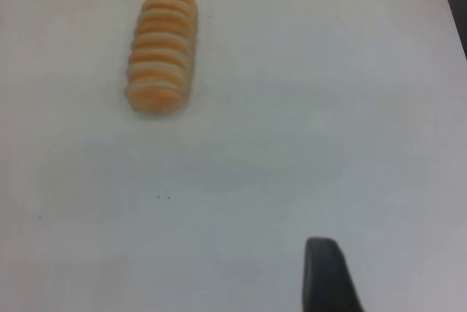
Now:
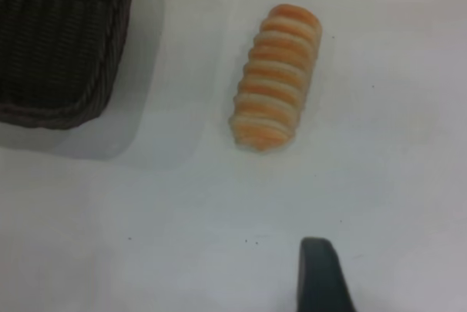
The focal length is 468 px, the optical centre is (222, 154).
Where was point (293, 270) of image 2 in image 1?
[207, 216]
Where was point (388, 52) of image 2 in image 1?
[258, 23]
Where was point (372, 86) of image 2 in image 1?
[250, 52]
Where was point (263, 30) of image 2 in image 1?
[144, 10]
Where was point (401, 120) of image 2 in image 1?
[279, 75]
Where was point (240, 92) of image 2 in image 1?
[131, 64]
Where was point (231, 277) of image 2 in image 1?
[149, 234]
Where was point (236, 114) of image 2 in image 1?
[130, 84]
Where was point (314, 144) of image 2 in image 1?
[208, 105]
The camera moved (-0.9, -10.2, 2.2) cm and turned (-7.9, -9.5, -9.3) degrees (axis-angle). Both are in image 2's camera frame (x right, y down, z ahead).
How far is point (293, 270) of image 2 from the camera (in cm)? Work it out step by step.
In image 1: (207, 216)
Lens distortion: small
With the camera's turn undone = (207, 216) rotated by (7.9, 9.5, 9.3) degrees = (280, 155)
Parallax in y = 155 - 270 = -115 px
Pixels from centre = 155 - 154 = 1 px
Depth = (focal length * move down - pixels from centre * move ahead) / parallax = (468 * (-10.2) - 1 * 2.2) / (-115) = (-4773.6 - 2.2) / (-115) = -4775.8 / (-115) = 41.5 cm
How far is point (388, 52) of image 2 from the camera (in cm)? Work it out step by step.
In image 1: (258, 23)
Lens distortion: small
With the camera's turn undone = (258, 23) rotated by (7.9, 9.5, 9.3) degrees = (370, -40)
Parallax in y = -40 - 52 = -92 px
Pixels from centre = -40 - 154 = -194 px
Depth = (focal length * move down - pixels from centre * move ahead) / parallax = (468 * (-10.2) - (-194) * 2.2) / (-92) = (-4773.6 - (-426.8)) / (-92) = -4346.8 / (-92) = 47.2 cm
